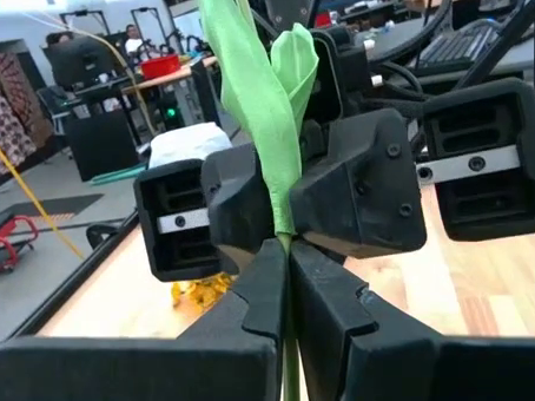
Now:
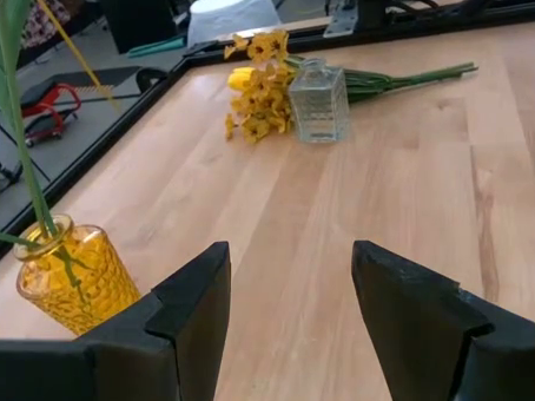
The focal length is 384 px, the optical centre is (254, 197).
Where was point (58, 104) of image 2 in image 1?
[13, 235]
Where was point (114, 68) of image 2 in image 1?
[77, 197]
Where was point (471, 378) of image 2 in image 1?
on the gripper
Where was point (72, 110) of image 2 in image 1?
[28, 241]
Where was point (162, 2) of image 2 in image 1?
[126, 135]
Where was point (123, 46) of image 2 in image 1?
[86, 174]
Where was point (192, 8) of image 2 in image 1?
[154, 142]
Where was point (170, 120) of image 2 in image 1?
[117, 283]
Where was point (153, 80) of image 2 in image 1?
[104, 235]
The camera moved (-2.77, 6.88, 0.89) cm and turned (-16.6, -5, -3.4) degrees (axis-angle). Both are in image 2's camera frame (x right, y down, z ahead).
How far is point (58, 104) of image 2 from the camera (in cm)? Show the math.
Same point in image 1: (13, 235)
Lens distortion: small
Without the rotation = (13, 235) rotated by (16.6, 5, 3.4) degrees = (55, 110)
Parallax in y = 110 - 104 = 6 px, too small to triangulate
Estimated depth ≈ 341.3 cm
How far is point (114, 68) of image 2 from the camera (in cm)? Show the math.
Same point in image 1: (77, 197)
Lens distortion: small
Without the rotation = (77, 197) rotated by (16.6, 5, 3.4) degrees = (113, 75)
Parallax in y = 75 - 68 = 7 px, too small to triangulate
Estimated depth ≈ 412.2 cm
